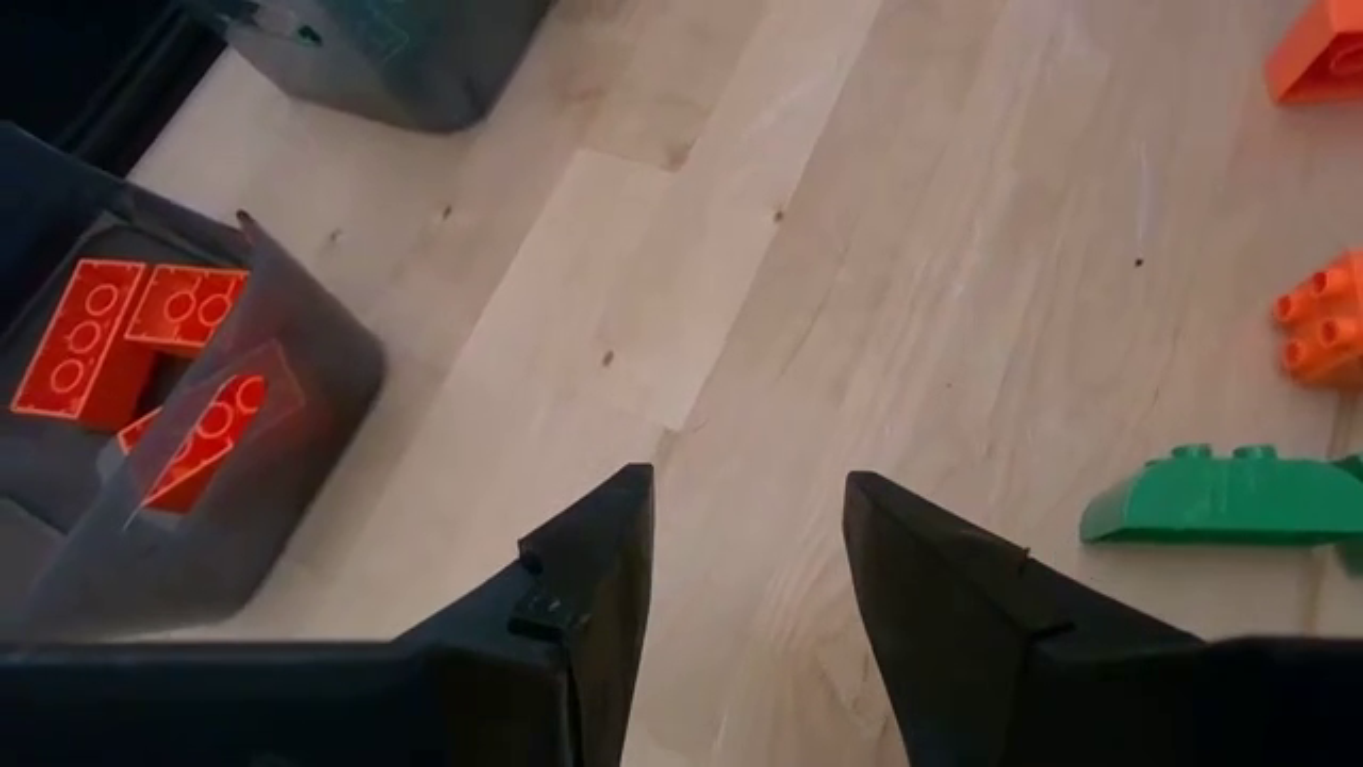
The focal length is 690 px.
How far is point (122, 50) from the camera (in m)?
0.320
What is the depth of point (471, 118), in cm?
29.6
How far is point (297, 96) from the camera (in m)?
0.318
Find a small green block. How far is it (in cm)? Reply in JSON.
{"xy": [1257, 499], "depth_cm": 18.6}
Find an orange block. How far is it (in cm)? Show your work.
Position in the image: (88, 371)
Endpoints: (68, 419), (130, 263)
Size in the image = √((130 − 68)² + (419 − 263)²) = 168 px
True size ≈ 6.3 cm
Distance from the camera = focal length × true size ÷ size in the image = 690 × 6.3 ÷ 168 = 25.9 cm
